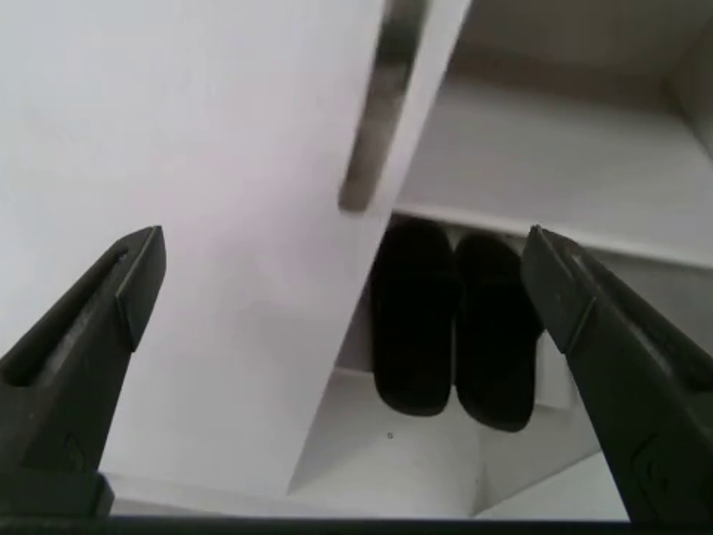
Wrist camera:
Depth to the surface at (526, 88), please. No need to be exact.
40 cm.
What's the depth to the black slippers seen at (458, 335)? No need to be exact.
46 cm.
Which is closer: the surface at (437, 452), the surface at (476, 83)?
The surface at (476, 83).
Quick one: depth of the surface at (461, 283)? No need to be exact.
46 cm.
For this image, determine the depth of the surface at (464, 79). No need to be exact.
40 cm.
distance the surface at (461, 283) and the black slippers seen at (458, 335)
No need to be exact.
5 cm.
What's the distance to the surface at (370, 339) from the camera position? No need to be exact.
46 cm.
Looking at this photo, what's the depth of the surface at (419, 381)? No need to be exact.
43 cm.
